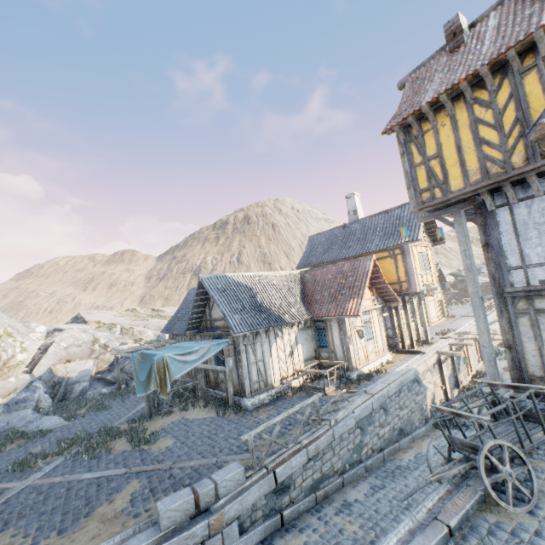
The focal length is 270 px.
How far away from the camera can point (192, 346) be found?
12125mm

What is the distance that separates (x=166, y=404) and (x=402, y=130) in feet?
53.5

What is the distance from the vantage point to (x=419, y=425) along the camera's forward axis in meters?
13.9

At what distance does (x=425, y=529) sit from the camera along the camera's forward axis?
4973 mm

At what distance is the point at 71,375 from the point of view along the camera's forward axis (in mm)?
18953

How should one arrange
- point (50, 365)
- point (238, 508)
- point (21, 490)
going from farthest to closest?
1. point (50, 365)
2. point (21, 490)
3. point (238, 508)

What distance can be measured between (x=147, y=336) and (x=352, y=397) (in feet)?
66.7

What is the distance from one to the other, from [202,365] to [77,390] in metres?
12.6

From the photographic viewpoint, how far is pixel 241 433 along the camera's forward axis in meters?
10.0

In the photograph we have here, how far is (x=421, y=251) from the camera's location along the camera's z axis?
18.2 metres

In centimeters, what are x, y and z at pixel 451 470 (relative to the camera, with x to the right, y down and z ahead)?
(403, 445, 612)

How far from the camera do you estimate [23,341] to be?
18922 mm

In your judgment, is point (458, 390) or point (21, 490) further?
point (458, 390)

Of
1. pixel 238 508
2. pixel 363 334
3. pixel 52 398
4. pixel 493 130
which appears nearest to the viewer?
pixel 238 508

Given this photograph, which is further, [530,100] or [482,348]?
[482,348]

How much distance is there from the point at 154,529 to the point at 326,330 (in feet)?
36.5

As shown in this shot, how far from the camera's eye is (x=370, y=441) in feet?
35.6

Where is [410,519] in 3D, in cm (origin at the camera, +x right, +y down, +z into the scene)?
(271, 482, 533)

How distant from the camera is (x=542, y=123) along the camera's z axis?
192 inches

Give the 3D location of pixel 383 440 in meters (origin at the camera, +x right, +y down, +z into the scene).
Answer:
(4.70, 7.11, 11.52)

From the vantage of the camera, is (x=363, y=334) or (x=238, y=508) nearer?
(x=238, y=508)

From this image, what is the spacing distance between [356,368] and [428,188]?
9.62m

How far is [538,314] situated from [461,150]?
501 centimetres
